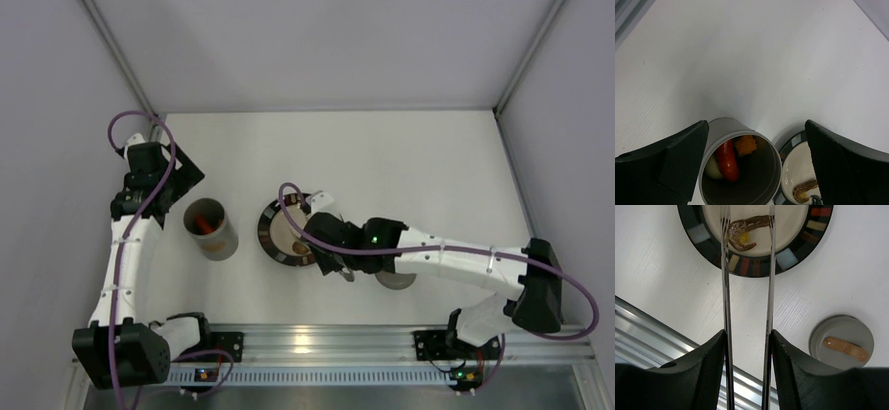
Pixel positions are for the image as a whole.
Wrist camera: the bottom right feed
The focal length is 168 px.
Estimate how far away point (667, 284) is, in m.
0.285
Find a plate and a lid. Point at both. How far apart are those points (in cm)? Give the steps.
Plate: pixel (743, 264), depth ≈ 25.8 cm
Lid: pixel (842, 341), depth ≈ 27.7 cm
Offset in the image plane ≈ 20.4 cm
Depth offset = 27.7 - 25.8 = 1.9 cm
Straight-line distance = √(offset in the image plane² + depth offset²) = √(20.4² + 1.9²) = 20.5 cm
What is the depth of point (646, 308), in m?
0.294
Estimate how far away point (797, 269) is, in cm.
27.9
